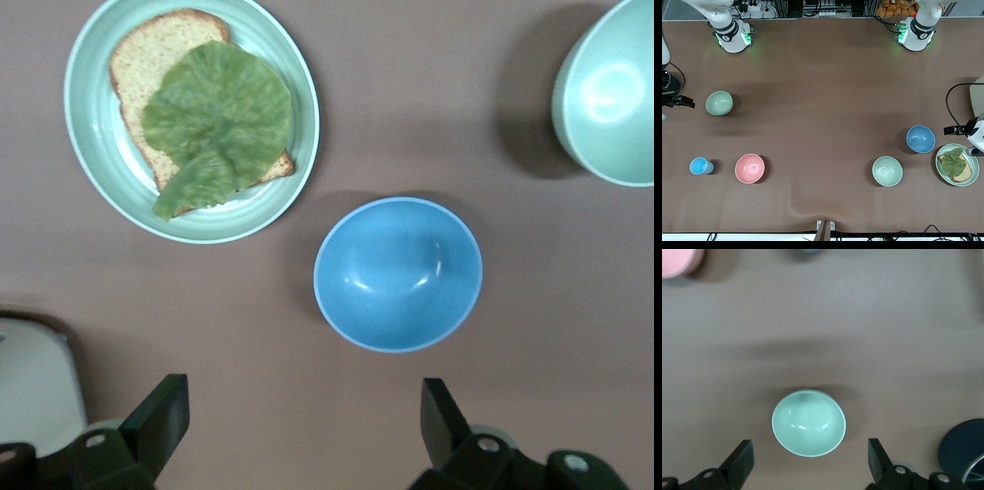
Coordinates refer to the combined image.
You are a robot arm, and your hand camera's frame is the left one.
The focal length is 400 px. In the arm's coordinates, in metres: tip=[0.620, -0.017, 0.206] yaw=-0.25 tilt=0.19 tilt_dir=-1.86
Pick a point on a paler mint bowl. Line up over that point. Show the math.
Paler mint bowl: at (613, 92)
Spot straight below the gripper: (318, 269)
Gap right in the picture ≈ 0.238 m
Gap up in the picture ≈ 0.135 m
Picture right, in the arm's axes = (cos(yaw), sin(yaw)) = (cos(-0.25), sin(-0.25)) = (0.969, -0.247)
Picture up, in the arm's axes = (-sin(yaw), cos(yaw)) = (0.247, 0.969)
Move = gap right * picture right + gap up * picture up = 0.238 * (0.969, -0.247) + 0.135 * (0.247, 0.969) = (0.264, 0.072) m
New position = tip + move = (0.620, -0.017) + (0.264, 0.072) = (0.884, 0.055) m
Length of the move = sqrt(0.264^2 + 0.072^2) = 0.274 m
Lined up before moving (within 0.02 m)? 0.274 >= 0.02, so no
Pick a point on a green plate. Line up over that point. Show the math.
Green plate: at (87, 123)
Spot straight below the gripper: (318, 269)
Gap right in the picture ≈ -0.186 m
Gap up in the picture ≈ 0.118 m
Picture right, in the arm's axes = (cos(yaw), sin(yaw)) = (cos(-0.25), sin(-0.25)) = (0.969, -0.247)
Picture up, in the arm's axes = (-sin(yaw), cos(yaw)) = (0.247, 0.969)
Move = gap right * picture right + gap up * picture up = -0.186 * (0.969, -0.247) + 0.118 * (0.247, 0.969) = (-0.151, 0.160) m
New position = tip + move = (0.620, -0.017) + (-0.151, 0.160) = (0.469, 0.143) m
Length of the move = sqrt((-0.151)^2 + 0.160^2) = 0.220 m
Lined up before moving (within 0.02 m)? 0.220 >= 0.02, so no
